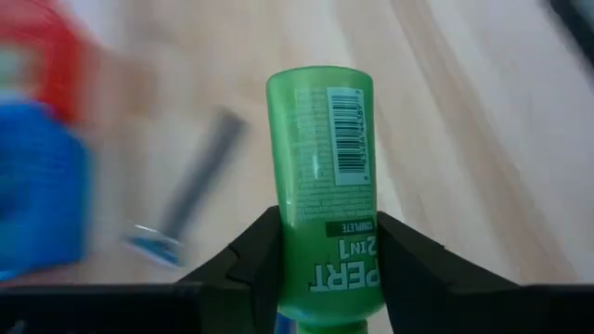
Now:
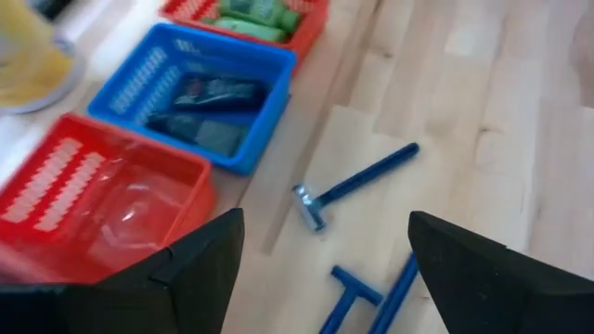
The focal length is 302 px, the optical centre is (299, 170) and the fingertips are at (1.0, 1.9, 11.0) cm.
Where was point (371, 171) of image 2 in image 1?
[216, 161]
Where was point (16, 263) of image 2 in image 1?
out of view
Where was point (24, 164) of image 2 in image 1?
out of view
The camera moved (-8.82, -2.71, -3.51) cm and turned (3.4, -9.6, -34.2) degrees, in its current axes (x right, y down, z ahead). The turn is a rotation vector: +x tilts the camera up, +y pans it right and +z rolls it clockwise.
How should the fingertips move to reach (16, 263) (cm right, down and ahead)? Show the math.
Match in image 1: out of view, so can't triangulate
Estimated depth ~ 19.4 cm
Right of the camera ~ -18.5 cm
Down from the camera ~ 6.1 cm
From the fingertips = (right, down, depth) - fingertips = (-18.5, 6.1, 19.4) - (1.0, 1.9, 11.0) = (-19.5, 4.2, 8.4) cm
Between the fingers? no
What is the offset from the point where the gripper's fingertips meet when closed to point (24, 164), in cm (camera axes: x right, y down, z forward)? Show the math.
Match in image 1: out of view, so can't triangulate
Estimated depth ~ 23.3 cm
Right of the camera ~ -21.5 cm
Down from the camera ~ -0.4 cm
From the fingertips = (right, down, depth) - fingertips = (-21.5, -0.4, 23.3) - (1.0, 1.9, 11.0) = (-22.5, -2.3, 12.3) cm
Between the fingers? no
